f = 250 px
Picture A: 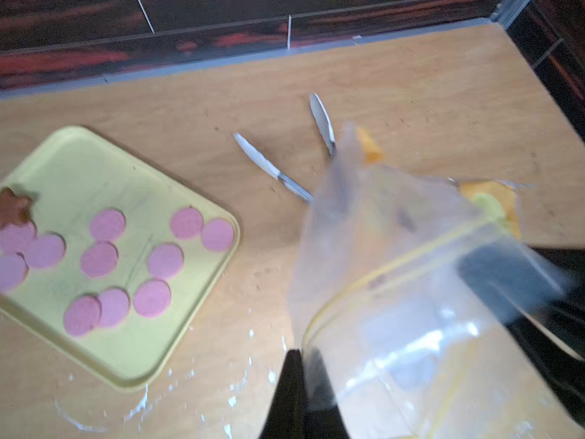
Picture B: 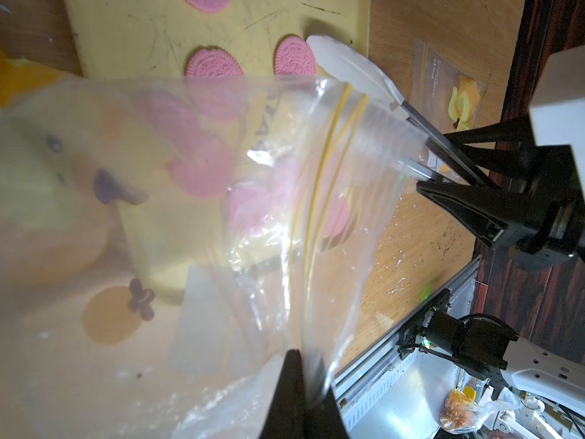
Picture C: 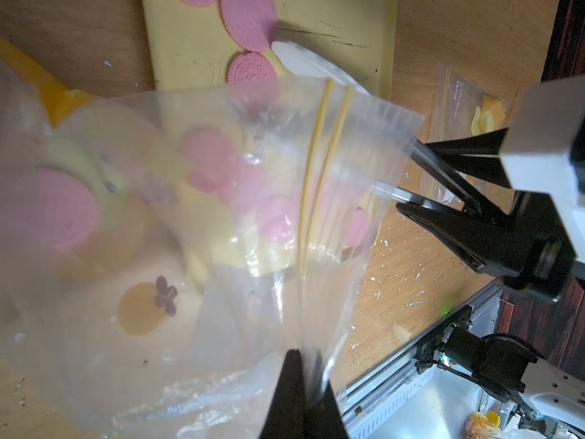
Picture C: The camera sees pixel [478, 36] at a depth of 0.356 m.
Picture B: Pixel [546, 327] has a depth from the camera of 0.593 m.
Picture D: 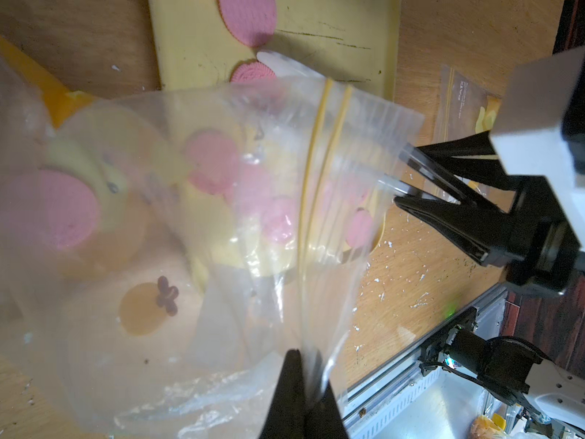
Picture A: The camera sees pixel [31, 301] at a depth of 0.295 m.
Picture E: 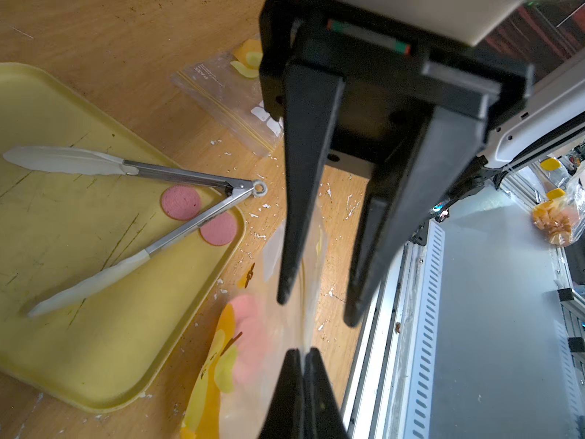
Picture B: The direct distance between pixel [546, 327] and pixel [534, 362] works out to 0.362 m.
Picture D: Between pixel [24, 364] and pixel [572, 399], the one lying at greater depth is pixel [572, 399].
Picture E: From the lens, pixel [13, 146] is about 0.255 m away.
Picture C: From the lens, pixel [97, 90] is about 0.146 m away.
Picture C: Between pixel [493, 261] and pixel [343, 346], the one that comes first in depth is pixel [493, 261].
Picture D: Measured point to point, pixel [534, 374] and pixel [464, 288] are 0.174 m apart.
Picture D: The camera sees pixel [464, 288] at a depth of 0.519 m.
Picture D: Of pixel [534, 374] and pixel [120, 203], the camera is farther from pixel [534, 374].
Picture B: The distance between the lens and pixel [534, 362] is 0.358 m.
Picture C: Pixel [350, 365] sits 0.357 m from the camera.
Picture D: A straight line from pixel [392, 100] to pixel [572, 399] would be 0.452 m long.
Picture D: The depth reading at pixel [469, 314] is 0.527 m.
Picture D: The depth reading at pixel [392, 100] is 0.278 m.
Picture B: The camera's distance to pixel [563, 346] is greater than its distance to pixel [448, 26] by 0.239 m.
